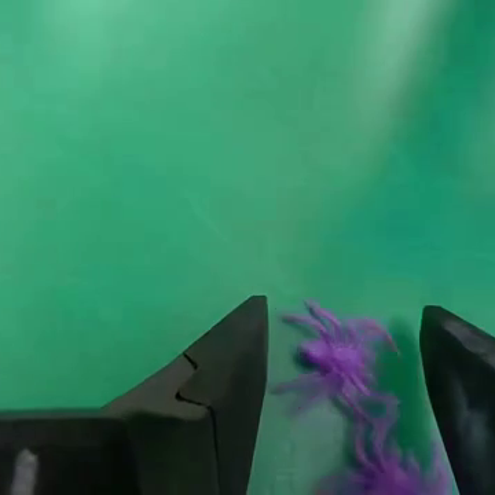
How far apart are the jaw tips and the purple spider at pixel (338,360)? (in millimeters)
Distance is 13 mm.
